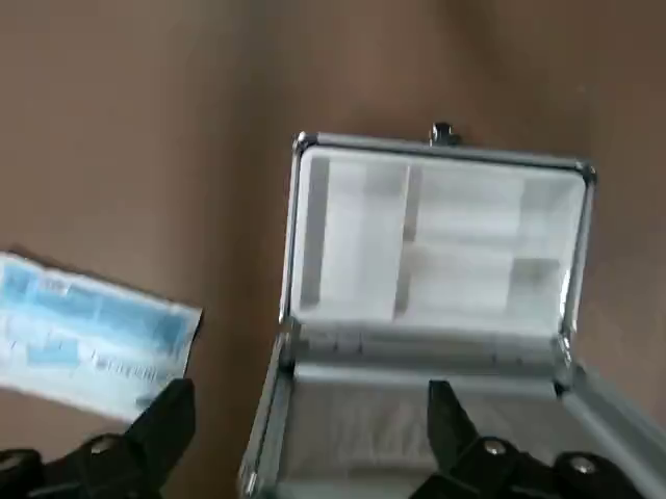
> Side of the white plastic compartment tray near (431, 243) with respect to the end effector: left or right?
right
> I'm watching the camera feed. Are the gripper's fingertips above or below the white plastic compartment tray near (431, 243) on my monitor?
below
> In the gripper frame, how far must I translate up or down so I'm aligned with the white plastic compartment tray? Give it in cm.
3.6 up
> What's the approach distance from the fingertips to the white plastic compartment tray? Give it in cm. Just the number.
20.0
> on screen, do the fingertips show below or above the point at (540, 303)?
below
